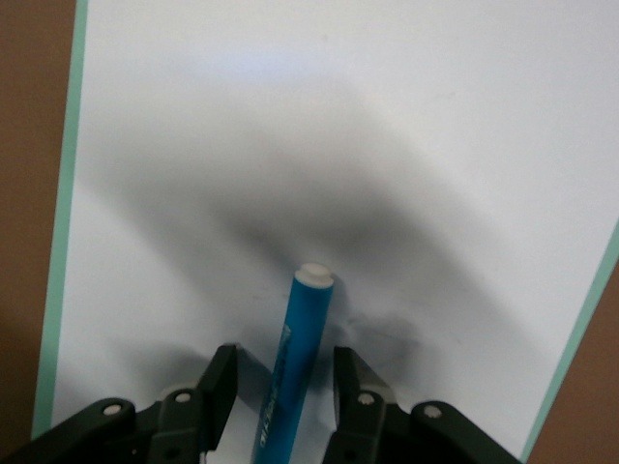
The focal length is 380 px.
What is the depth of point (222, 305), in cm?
15.6
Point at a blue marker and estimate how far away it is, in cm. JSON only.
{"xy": [299, 367], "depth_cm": 14.1}
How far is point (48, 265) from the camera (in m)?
0.16
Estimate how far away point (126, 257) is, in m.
0.15
